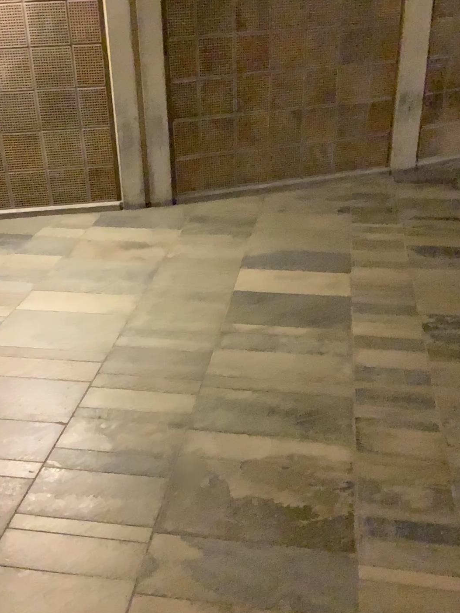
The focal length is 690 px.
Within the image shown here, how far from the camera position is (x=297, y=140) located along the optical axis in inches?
195

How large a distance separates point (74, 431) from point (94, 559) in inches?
25.1

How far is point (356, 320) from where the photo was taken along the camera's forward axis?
327cm

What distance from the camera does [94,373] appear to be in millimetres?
2913

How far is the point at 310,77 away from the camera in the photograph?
476cm

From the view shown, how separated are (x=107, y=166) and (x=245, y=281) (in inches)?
59.9

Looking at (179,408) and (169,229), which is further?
(169,229)

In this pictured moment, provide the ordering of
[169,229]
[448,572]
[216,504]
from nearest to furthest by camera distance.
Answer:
1. [448,572]
2. [216,504]
3. [169,229]

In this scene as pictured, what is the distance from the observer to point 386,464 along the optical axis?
7.75ft

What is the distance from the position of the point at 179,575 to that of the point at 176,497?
0.32 meters

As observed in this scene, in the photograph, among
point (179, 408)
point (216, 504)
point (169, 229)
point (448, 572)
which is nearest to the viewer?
point (448, 572)

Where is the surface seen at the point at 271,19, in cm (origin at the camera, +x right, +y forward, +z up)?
(27, 450, 187)

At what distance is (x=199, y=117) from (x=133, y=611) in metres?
3.49

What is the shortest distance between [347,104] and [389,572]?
3.71 metres

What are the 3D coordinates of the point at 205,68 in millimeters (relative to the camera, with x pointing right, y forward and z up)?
(-157, 4515, 1559)

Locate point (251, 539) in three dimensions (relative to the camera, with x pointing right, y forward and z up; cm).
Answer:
(6, 207, -69)

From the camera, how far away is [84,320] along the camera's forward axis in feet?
10.9

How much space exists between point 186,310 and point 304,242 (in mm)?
1087

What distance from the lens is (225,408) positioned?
105 inches

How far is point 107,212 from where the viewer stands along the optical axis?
4633 millimetres

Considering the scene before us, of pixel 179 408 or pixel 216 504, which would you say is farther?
pixel 179 408

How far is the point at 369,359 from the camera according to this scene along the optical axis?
2959mm
